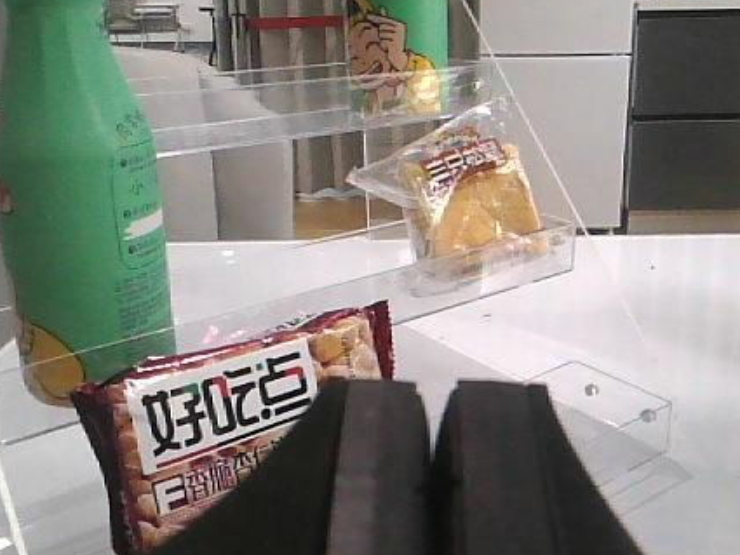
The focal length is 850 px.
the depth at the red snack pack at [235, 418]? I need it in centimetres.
36.0 centimetres

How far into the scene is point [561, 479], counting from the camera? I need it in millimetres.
91 millimetres

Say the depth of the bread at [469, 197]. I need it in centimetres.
49.1 centimetres

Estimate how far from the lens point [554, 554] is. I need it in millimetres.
79 millimetres

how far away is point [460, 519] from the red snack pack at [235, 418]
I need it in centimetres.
28.5 centimetres

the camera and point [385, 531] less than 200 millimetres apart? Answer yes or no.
Yes

